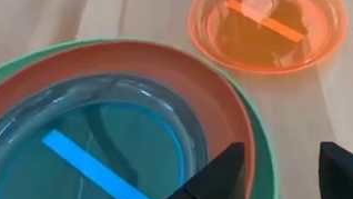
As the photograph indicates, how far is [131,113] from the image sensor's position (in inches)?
10.71

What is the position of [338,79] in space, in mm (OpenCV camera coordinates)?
(144, -18, 299)

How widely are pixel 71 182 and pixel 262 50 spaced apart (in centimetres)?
19.8

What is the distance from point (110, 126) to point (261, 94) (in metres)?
0.126

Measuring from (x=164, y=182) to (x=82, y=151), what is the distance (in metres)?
0.063

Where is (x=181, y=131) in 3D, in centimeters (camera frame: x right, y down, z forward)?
(0.5, 2.2, 25.2)

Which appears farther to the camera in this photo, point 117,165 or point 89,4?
point 89,4

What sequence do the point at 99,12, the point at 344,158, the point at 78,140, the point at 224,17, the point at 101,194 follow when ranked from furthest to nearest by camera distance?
the point at 99,12
the point at 224,17
the point at 78,140
the point at 101,194
the point at 344,158

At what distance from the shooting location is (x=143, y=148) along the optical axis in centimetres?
25.6

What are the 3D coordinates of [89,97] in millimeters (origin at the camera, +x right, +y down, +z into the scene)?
(-61, -2, 276)

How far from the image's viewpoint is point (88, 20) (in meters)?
0.404

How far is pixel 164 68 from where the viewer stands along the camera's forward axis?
27.3cm

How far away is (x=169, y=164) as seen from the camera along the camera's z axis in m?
0.246

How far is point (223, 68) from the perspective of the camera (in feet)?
1.088

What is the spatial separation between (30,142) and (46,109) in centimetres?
2.5

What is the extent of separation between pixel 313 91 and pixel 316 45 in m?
0.057

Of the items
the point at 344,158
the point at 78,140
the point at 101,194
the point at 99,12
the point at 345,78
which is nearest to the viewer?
the point at 344,158

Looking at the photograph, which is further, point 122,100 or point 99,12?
point 99,12

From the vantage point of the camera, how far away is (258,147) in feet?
0.741

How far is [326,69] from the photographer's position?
308mm

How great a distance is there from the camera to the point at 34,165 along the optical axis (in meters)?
0.262

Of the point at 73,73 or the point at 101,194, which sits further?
the point at 73,73

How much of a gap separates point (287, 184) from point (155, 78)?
0.406ft
